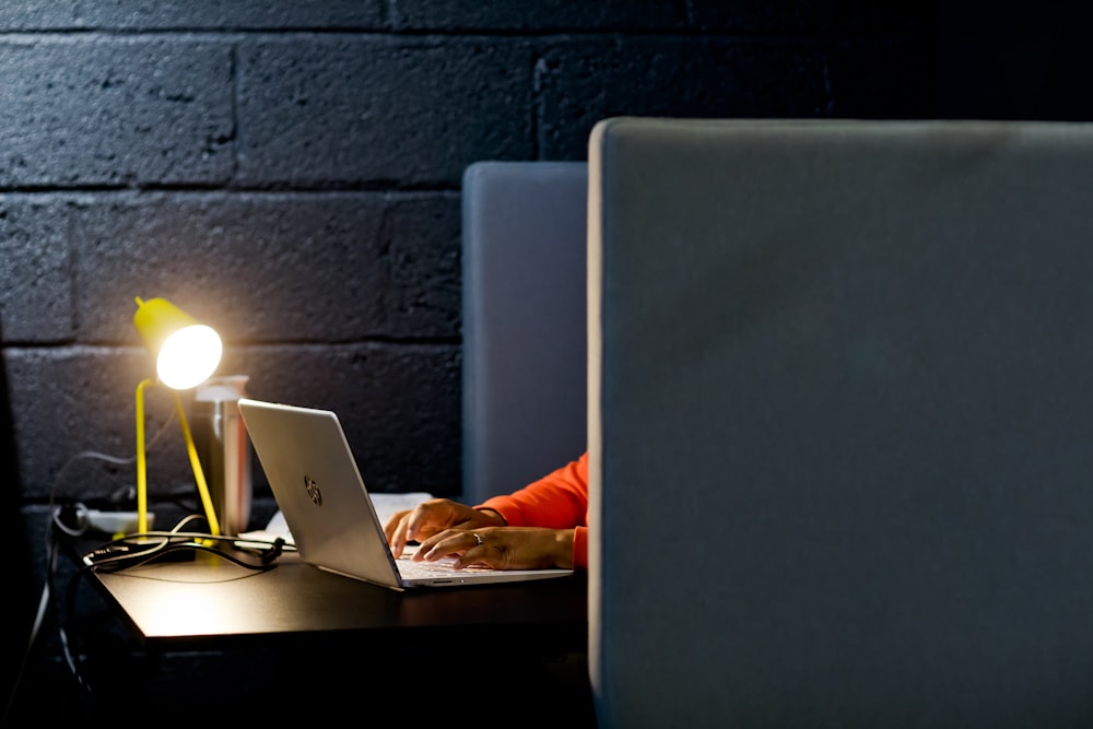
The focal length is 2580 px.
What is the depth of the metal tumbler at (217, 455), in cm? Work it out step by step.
Endpoints: (217, 376), (224, 534)
Actual size ≈ 19.1 cm
Size in the image = √((224 - 217)² + (534 - 376)²) = 158 px
Distance from the camera = focal length · actual size / size in the image = 2580 · 19.1 / 158 = 311.9 cm
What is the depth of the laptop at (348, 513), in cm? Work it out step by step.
Endpoints: (241, 400), (520, 582)
Actual size ≈ 37.1 cm
Size in the image = √((520 - 241)² + (582 - 400)²) = 333 px
Distance from the camera = focal length · actual size / size in the image = 2580 · 37.1 / 333 = 287.4 cm
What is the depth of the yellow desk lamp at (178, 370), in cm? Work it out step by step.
Endpoints: (148, 300), (147, 530)
Actual size ≈ 28.0 cm
Size in the image = √((148 - 147)² + (530 - 300)²) = 230 px
Distance from the camera = focal length · actual size / size in the image = 2580 · 28.0 / 230 = 314.1 cm
